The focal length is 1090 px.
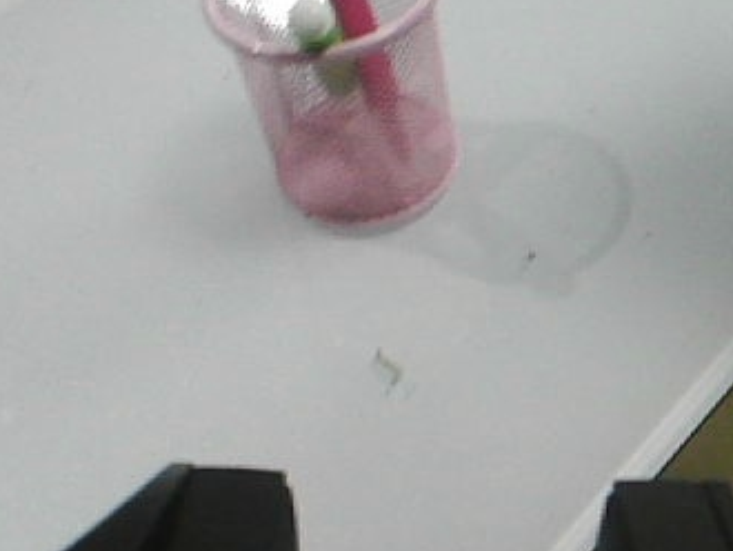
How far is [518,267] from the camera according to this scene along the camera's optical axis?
42.8 cm

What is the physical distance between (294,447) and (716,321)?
163mm

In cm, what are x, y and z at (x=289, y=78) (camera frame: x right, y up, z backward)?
(-2.7, 7.0, -39.5)

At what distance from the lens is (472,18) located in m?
0.53

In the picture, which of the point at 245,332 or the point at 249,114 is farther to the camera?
the point at 249,114

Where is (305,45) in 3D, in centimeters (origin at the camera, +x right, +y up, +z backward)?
(-2.1, 7.9, -37.9)

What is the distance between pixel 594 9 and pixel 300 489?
274mm

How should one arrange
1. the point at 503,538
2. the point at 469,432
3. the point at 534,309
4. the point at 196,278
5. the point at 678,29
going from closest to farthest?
the point at 503,538 < the point at 469,432 < the point at 534,309 < the point at 196,278 < the point at 678,29

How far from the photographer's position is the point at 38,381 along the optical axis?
0.43 m

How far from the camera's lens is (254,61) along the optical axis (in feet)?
1.30

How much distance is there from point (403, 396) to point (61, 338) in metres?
0.14

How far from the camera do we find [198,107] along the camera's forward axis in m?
0.52

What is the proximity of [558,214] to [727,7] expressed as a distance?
147 mm

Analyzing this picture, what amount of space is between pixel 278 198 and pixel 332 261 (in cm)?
4.5

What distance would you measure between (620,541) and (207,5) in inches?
13.19

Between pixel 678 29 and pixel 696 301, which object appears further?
pixel 678 29

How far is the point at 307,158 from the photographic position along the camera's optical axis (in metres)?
0.43

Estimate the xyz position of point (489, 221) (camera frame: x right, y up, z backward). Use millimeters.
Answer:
(51, 22, -446)

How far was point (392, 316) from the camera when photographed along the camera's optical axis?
42.5 centimetres

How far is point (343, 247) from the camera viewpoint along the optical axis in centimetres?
45.1

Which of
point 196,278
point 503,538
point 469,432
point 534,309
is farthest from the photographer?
point 196,278

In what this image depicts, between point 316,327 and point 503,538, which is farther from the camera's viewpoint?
point 316,327

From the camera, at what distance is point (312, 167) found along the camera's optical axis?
0.44 meters
